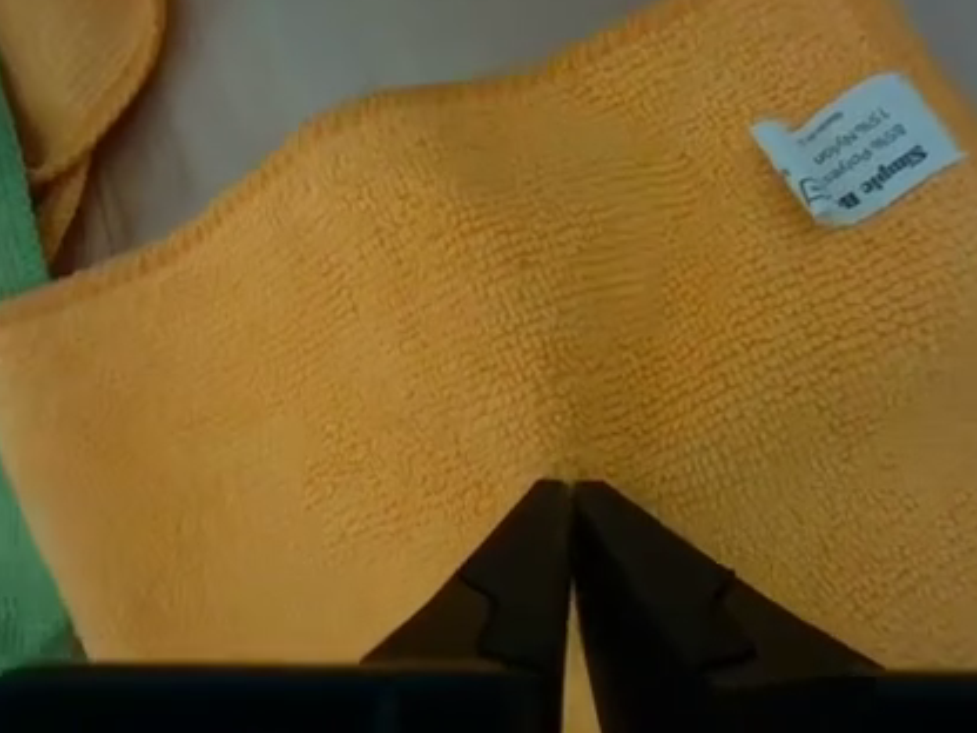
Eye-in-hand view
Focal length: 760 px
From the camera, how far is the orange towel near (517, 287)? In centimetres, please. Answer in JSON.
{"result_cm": 11.3}

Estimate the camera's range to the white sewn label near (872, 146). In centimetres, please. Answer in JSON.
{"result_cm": 11.3}

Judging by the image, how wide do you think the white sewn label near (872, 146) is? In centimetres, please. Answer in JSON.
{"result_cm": 2.2}

